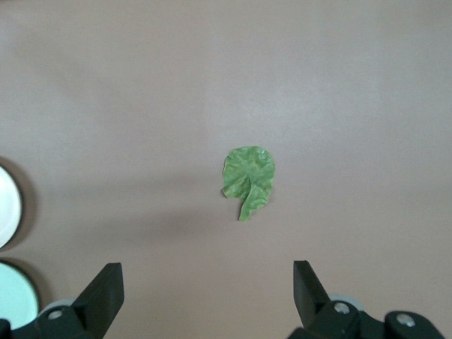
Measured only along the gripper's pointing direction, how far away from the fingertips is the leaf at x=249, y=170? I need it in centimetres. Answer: 40.0 cm
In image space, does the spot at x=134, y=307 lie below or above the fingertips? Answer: below
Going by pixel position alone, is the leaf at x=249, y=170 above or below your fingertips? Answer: above
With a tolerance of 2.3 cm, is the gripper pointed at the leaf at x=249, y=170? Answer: no
